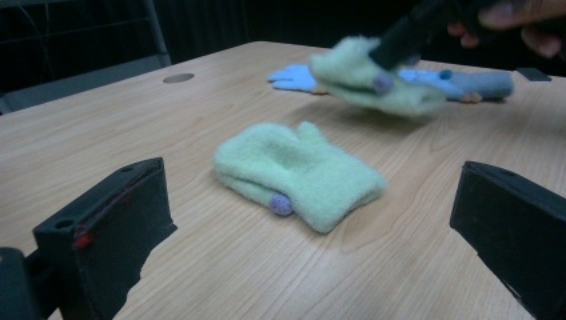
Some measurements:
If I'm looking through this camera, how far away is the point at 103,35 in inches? About 49.0 inches
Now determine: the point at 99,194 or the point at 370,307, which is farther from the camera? The point at 370,307
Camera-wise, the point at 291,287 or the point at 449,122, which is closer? The point at 291,287
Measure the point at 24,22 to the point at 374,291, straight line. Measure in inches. About 58.1 inches
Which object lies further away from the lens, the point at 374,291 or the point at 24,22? The point at 24,22
